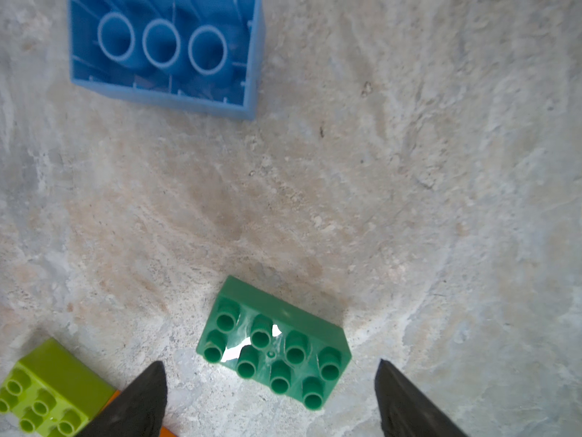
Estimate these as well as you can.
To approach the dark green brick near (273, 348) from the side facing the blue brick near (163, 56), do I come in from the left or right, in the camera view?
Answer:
left
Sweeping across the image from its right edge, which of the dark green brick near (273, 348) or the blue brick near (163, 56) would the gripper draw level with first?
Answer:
the dark green brick
